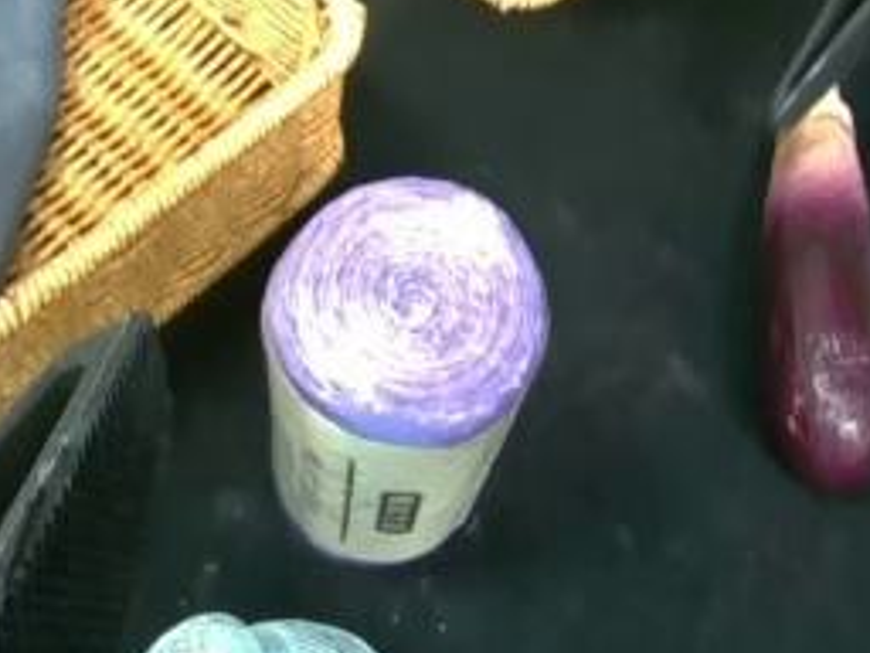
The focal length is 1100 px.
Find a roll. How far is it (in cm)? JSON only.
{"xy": [409, 300], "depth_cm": 24.0}
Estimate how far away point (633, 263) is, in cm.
38.7
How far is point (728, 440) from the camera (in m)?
0.366
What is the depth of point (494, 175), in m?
0.390
